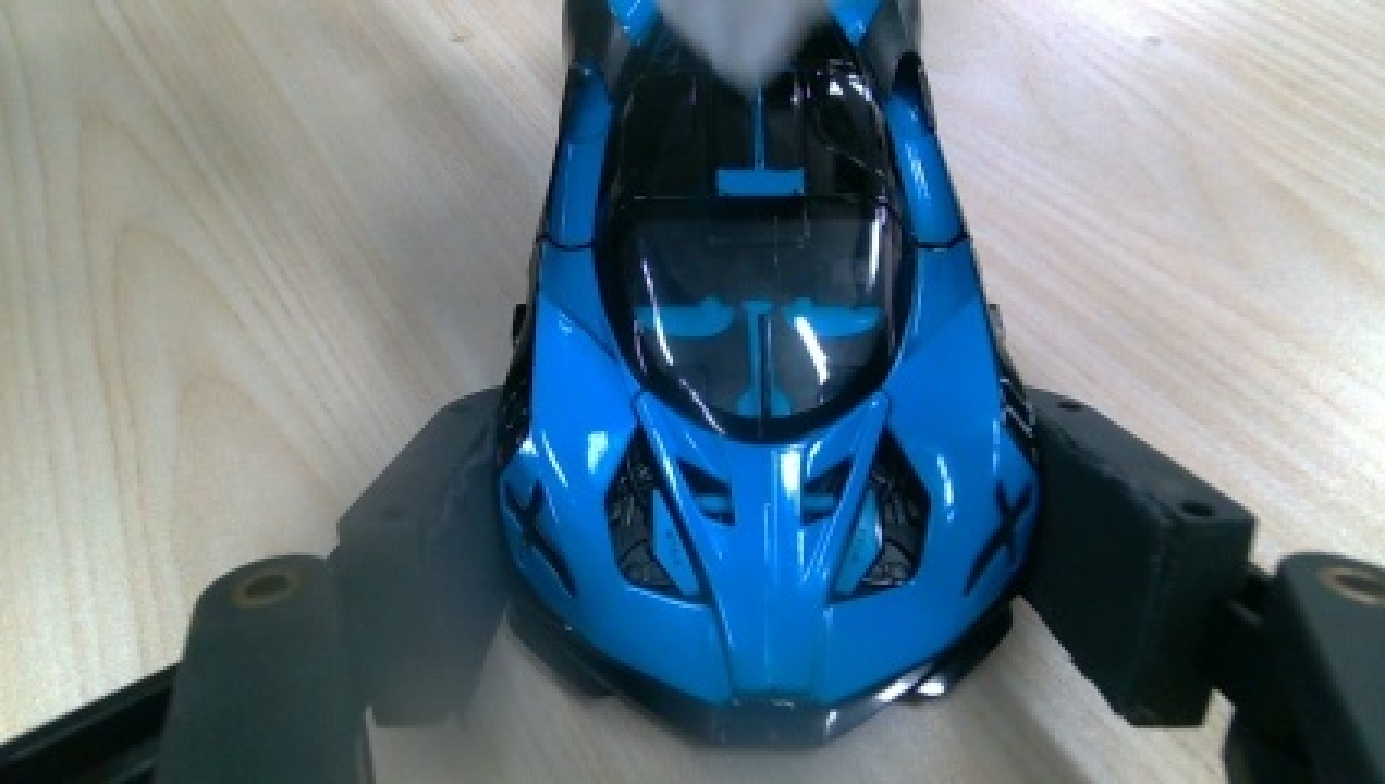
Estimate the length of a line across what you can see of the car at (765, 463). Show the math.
Actual size ≈ 8.6 cm
Opposite edges: (765, 80), (765, 739)
Size in the image = 739 - 80 = 659 px
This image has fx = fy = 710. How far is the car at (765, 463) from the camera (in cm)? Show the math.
Distance = focal length · actual size / size in the image = 710 · 8.6 / 659 = 9.3 cm
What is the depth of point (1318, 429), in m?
0.111
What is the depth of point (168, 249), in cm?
13.6
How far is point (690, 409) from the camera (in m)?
0.090
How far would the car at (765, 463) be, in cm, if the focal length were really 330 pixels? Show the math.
Distance = focal length · actual size / size in the image = 330 · 8.6 / 659 = 4.3 cm
